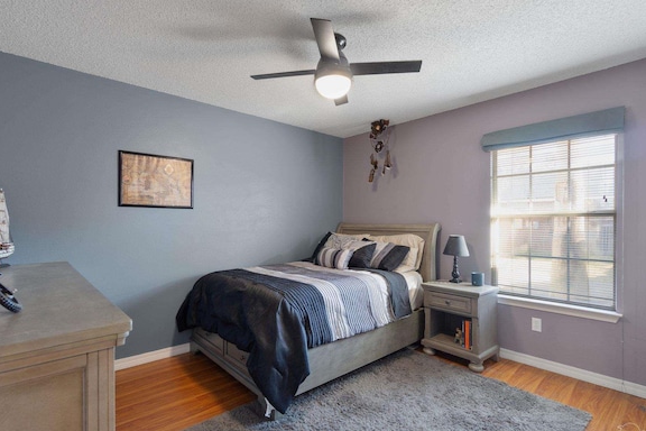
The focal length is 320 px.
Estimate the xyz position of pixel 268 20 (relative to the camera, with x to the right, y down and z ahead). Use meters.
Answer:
(-0.33, -1.17, 1.96)

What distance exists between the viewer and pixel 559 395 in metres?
2.37

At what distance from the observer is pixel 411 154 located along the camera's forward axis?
12.6 feet

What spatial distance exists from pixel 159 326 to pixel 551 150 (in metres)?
3.85

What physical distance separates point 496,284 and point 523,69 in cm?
191

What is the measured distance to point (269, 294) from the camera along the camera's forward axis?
7.29ft

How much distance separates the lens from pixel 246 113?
3.57 m

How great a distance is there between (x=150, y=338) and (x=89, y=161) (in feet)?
5.32

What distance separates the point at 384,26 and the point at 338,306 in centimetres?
192

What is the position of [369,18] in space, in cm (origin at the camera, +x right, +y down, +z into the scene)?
(28, -117, 196)

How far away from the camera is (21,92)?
2.36 metres

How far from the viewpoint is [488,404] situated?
222 centimetres

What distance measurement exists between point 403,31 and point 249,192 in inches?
86.9

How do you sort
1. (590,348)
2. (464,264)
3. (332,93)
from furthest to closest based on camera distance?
(464,264), (590,348), (332,93)

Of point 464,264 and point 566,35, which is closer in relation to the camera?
point 566,35

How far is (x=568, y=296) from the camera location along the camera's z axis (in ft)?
9.00

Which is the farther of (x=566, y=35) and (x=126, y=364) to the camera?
(x=126, y=364)

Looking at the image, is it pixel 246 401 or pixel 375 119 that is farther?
pixel 375 119

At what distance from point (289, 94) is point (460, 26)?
1.55 meters

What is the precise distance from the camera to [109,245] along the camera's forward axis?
8.88ft

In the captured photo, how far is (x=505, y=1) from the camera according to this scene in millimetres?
1815

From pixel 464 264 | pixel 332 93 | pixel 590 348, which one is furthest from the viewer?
pixel 464 264

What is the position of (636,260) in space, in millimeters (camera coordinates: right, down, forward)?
(2297, 335, 2392)
